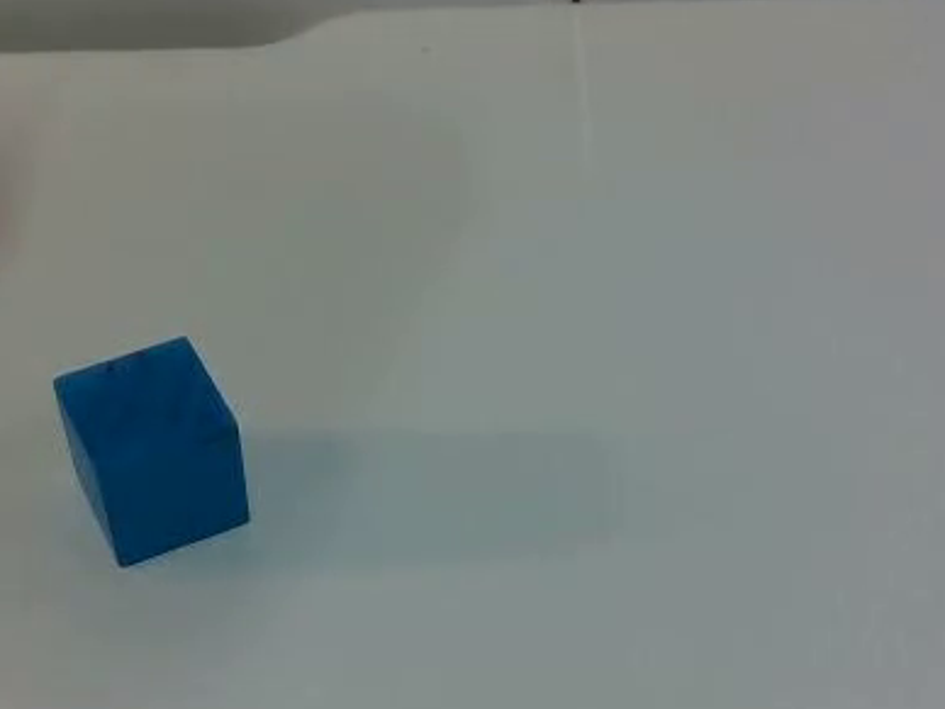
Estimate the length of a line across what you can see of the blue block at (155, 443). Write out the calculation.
Real size: about 6.6 cm
Edges: (126, 356), (188, 541)
Apparent size = sqrt((188 - 126)^2 + (541 - 356)^2) = 195 px
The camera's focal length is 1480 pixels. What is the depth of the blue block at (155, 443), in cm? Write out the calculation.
Depth = focal length * real size / apparent size = 1480 * 6.6 / 195 = 50.1 cm
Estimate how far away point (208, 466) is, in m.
0.49
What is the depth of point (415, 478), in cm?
52.9
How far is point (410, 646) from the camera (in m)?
0.48
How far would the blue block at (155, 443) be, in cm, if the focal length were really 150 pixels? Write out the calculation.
Depth = focal length * real size / apparent size = 150 * 6.6 / 195 = 5.1 cm
